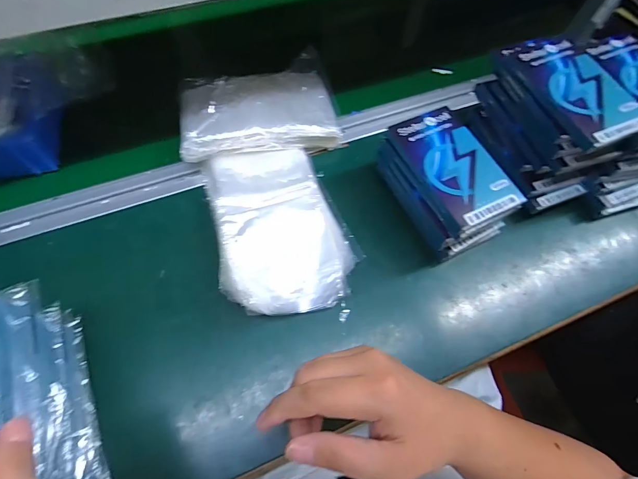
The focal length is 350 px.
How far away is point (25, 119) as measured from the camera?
0.345m

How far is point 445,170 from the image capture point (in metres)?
0.346

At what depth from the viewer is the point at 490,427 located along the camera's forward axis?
0.246 meters

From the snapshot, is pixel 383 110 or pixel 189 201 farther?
pixel 383 110

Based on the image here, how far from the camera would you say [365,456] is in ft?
0.636

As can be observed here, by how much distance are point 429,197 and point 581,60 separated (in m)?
0.227

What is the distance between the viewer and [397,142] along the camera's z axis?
36.7 centimetres

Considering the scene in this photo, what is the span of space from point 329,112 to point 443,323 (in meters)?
0.285

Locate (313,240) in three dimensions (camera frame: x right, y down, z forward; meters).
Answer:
(-0.006, 0.001, 0.367)

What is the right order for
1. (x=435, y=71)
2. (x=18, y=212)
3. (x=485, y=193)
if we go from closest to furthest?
(x=485, y=193)
(x=18, y=212)
(x=435, y=71)

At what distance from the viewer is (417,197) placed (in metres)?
0.366

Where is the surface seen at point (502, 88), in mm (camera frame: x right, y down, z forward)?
(214, -175, 408)

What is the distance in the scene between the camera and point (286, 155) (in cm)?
41.6

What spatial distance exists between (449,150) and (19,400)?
40.7cm

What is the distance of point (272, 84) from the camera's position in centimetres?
43.8

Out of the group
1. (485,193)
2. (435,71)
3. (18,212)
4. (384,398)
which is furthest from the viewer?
(435,71)

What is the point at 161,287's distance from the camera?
1.150 feet

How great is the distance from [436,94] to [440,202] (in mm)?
235

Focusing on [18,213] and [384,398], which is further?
[18,213]

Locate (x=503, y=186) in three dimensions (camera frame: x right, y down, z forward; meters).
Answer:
(0.179, -0.051, 0.339)

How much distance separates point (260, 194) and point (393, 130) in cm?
15.8

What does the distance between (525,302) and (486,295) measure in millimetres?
42

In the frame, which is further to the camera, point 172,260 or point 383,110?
point 383,110
